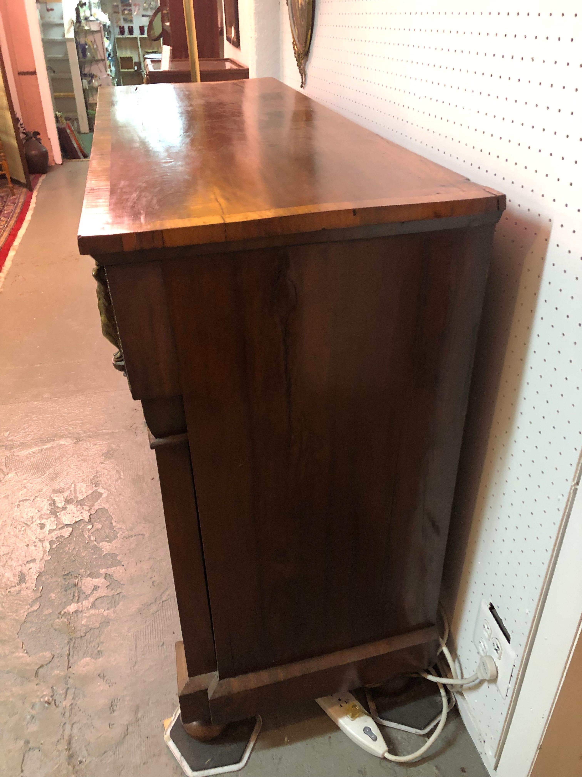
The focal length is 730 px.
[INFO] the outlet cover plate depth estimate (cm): 105
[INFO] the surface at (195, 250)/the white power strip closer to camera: surface at (195, 250)
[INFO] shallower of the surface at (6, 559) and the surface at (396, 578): surface at (396, 578)
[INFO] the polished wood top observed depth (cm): 98
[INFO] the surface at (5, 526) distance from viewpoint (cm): 161
